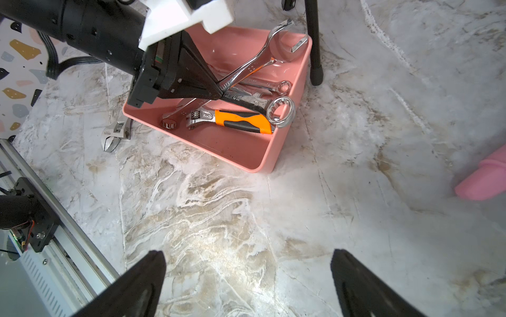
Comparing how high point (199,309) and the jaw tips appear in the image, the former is lower.
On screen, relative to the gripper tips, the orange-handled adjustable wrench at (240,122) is higher.
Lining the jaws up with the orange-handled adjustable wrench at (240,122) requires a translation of 0.016m to the left and 0.011m up.
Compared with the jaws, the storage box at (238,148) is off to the left.
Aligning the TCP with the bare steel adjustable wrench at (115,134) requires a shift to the left.
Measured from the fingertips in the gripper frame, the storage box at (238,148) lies 0.020m to the left, 0.025m down and 0.194m forward.
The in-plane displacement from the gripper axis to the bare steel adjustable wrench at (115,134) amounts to 0.277m to the left and 0.034m down.
